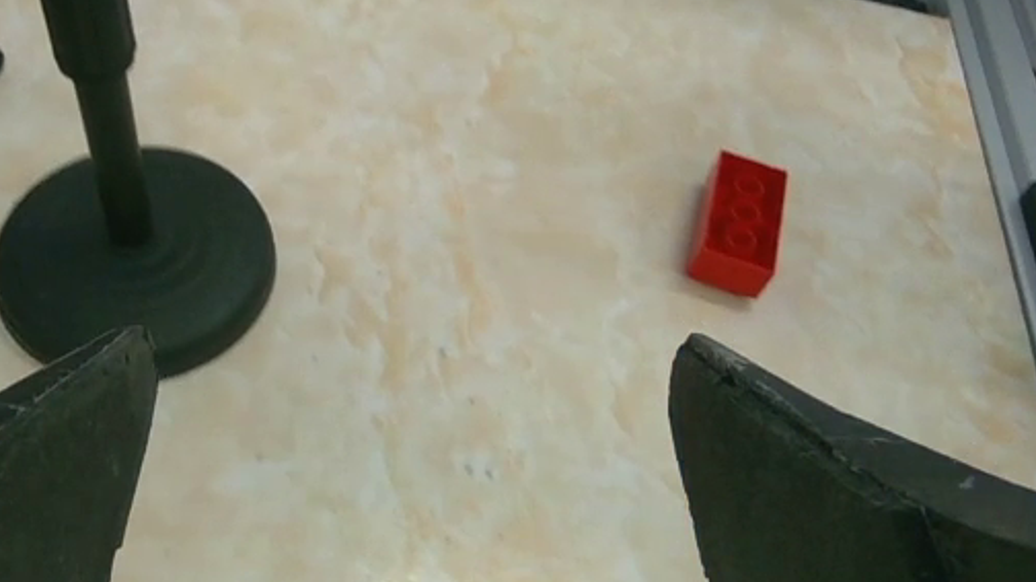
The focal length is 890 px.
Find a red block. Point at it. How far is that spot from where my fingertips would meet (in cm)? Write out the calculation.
Where the fingertips would meet: at (402, 358), depth ≈ 14.9 cm
Red block: at (736, 241), depth ≈ 37.6 cm
Forward = object depth − fingertip depth = 37.6 − 14.9 = 22.7 cm
Right of the fingertips ≈ 14.2 cm
Down from the fingertips ≈ -2.0 cm
Distance = √(forward² + right² + down²) = √(22.7² + 14.2² + (-2.0)²) = 26.9 cm
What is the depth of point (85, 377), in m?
0.121
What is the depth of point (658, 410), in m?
0.348
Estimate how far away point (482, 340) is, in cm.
35.9
